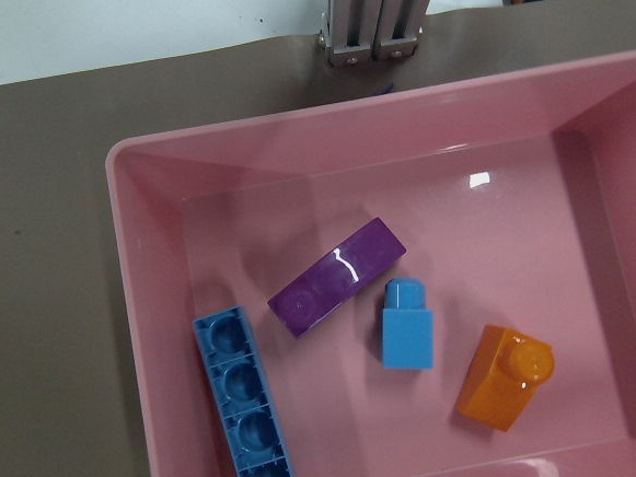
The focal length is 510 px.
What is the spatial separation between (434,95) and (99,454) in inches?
12.54

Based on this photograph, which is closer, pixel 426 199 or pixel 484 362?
pixel 484 362

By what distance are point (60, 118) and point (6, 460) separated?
0.25 m

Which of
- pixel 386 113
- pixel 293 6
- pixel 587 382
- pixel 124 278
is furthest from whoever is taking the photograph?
pixel 293 6

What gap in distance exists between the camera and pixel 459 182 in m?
0.37

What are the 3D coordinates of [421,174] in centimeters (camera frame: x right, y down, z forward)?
(7.5, -4.6, 37.0)

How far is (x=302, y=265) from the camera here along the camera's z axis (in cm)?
36.2

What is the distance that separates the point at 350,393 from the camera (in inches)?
13.72

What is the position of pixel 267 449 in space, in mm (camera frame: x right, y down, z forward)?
(-31, 129, 309)

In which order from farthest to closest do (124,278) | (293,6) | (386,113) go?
1. (293,6)
2. (386,113)
3. (124,278)

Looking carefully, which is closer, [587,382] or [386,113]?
[386,113]

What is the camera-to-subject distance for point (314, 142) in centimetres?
31.0

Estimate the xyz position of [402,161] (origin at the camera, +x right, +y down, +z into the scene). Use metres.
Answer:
(0.061, -0.056, 0.371)

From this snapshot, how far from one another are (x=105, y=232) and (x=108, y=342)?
79mm

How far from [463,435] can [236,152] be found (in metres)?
0.24

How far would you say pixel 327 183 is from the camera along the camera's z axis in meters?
0.37

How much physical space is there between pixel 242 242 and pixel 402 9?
18.8 cm

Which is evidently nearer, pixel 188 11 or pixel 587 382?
pixel 587 382

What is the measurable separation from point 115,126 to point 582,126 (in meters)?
0.34

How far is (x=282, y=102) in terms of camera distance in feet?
1.24

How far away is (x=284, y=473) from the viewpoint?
1.010ft

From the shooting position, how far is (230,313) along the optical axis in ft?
1.05

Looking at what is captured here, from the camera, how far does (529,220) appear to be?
1.193 feet
